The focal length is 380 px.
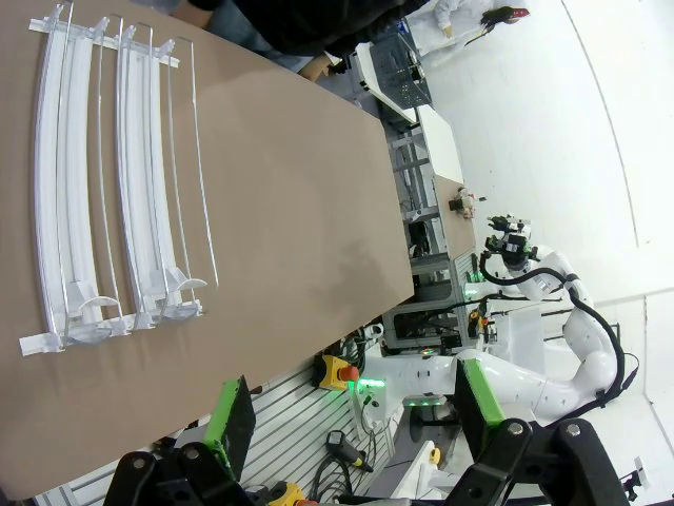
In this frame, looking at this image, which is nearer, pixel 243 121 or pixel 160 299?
pixel 160 299

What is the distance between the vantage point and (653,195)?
119.43 inches

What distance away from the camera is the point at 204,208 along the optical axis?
0.500m

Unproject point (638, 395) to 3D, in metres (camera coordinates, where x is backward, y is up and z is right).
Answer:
(-3.262, -1.403, 3.357)

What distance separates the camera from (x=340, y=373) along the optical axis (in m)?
0.915

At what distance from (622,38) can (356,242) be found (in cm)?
444.7

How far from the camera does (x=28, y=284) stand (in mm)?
283

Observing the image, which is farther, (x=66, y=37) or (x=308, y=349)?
(x=308, y=349)

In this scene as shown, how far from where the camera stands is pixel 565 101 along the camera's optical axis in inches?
133.36

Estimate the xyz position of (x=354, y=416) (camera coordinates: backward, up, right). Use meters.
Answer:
(-1.061, -0.422, 0.029)

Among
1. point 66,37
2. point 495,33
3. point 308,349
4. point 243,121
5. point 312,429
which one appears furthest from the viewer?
point 495,33

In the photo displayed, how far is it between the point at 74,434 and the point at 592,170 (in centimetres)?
443.2

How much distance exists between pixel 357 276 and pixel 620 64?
429.3 cm

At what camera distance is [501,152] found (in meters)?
3.874

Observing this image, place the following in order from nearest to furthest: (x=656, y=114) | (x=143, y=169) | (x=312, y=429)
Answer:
(x=143, y=169), (x=312, y=429), (x=656, y=114)

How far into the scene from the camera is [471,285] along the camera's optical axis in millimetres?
2832

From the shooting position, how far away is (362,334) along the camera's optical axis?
112.8cm

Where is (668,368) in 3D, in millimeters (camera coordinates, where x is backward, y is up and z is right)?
(-3080, -1079, 3652)

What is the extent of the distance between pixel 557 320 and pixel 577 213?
3.865 ft

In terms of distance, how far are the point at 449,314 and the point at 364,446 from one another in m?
2.138

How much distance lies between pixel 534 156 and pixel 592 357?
3.571m

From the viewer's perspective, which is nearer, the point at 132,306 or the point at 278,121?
the point at 132,306

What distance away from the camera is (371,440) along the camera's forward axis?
1.109 meters
